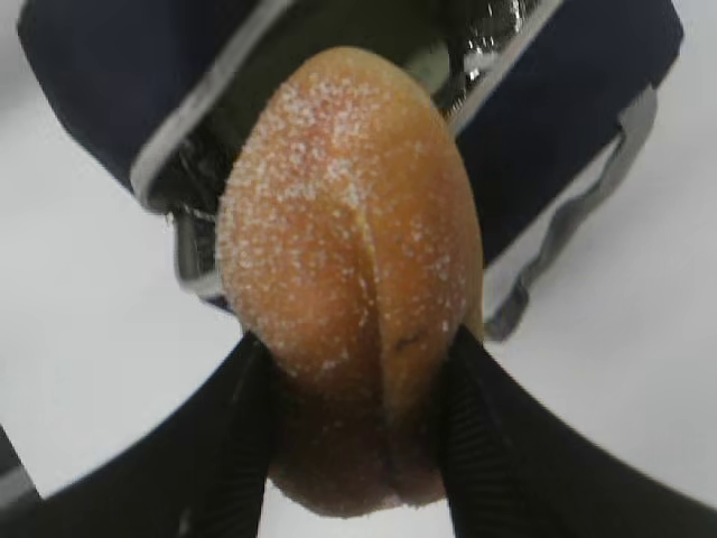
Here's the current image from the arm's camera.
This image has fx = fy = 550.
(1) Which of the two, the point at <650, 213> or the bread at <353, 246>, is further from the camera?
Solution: point at <650, 213>
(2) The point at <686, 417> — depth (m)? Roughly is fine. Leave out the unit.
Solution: 0.34
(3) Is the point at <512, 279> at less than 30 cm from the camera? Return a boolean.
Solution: False
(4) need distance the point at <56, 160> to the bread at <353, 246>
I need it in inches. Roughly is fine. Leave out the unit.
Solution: 16
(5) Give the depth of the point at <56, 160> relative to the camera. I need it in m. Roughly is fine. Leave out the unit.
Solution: 0.41
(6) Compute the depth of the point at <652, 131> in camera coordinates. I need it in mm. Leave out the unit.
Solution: 376
